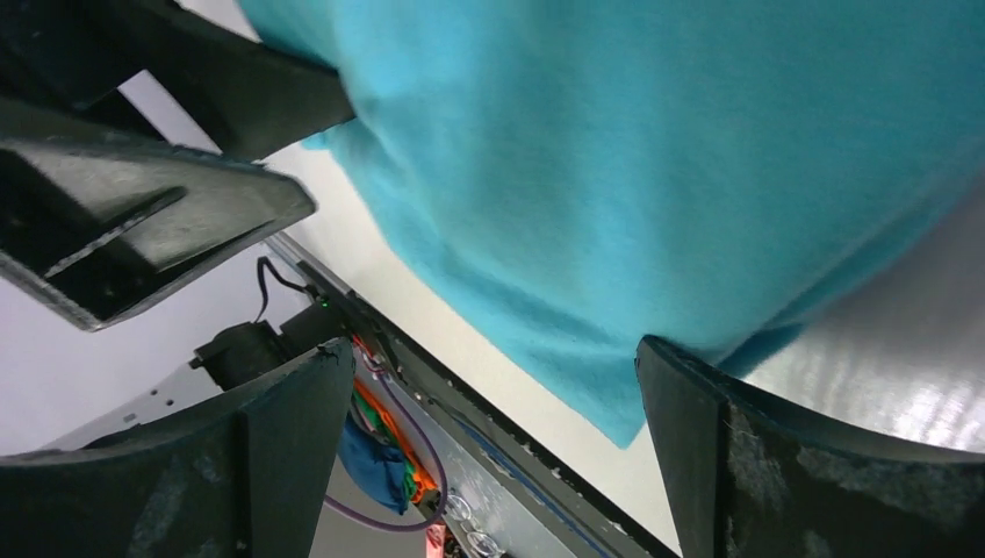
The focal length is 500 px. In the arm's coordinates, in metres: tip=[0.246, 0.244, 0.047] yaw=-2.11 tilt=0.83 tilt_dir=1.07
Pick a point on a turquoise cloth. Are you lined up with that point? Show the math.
Turquoise cloth: at (641, 167)
Going straight down, the gripper lands at: (551, 301)
Gap right in the image ≈ 0.014 m
Gap up in the image ≈ 0.056 m
Image right, in the arm's axes = (cos(yaw), sin(yaw)) = (cos(-2.11), sin(-2.11)) = (-0.513, -0.858)
Image up, in the arm's axes = (-sin(yaw), cos(yaw)) = (0.858, -0.513)
Move = gap right · image right + gap up · image up = 0.014 · (-0.513, -0.858) + 0.056 · (0.858, -0.513) = (0.041, -0.041) m
Goal = tip + move = (0.246, 0.244) + (0.041, -0.041) = (0.287, 0.203) m
Distance to move = √(0.041² + (-0.041)²) = 0.058 m
Lined up (within 0.02 m)? 0.058 ≥ 0.02, so no
